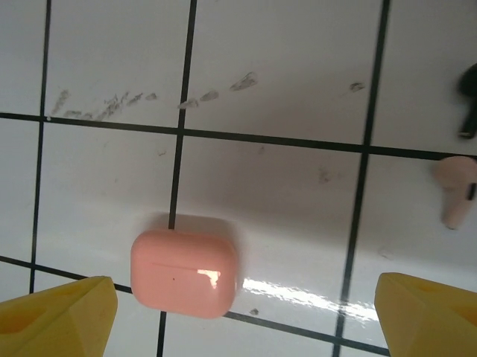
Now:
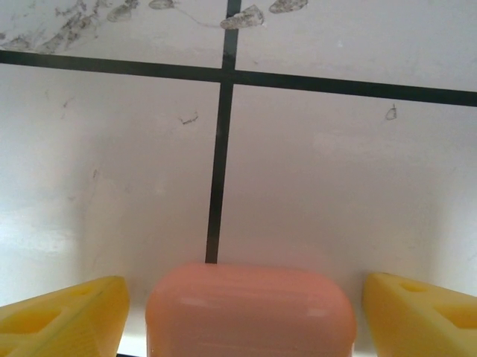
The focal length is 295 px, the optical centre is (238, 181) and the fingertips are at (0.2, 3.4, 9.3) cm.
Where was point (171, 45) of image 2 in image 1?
[155, 116]
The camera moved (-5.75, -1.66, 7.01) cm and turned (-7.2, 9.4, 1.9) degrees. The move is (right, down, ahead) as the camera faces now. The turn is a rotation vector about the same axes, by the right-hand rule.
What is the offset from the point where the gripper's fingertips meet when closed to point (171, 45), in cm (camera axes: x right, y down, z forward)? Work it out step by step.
In image 1: (155, 116)
Lens distortion: small
Without the rotation = (155, 116) rotated by (7.2, -9.4, -1.9) degrees = (92, 74)
Disparity in x = 92 - 171 = -79 px
Pixels from centre = 92 - 238 = -146 px
Depth = (focal length * move right - pixels from centre * move ahead) / disparity = (295 * (-5.75) - (-146) * 7.01) / (-79) = (-1696.25 - (-1023.46)) / (-79) = -672.79 / (-79) = 8.5 cm
Right of the camera = (x - centre x) * depth / focal length = (171 - 238) * 8.5 / 295 = -1.9 cm
Down from the camera = (y - centre y) * depth / focal length = (45 - 181) * 8.5 / 295 = -3.9 cm
From the fingertips = (right, down, depth) - fingertips = (-1.9, -3.9, 8.5) - (0.2, 3.4, 9.3) = (-2.1, -7.3, -0.8) cm
Between the fingers? no
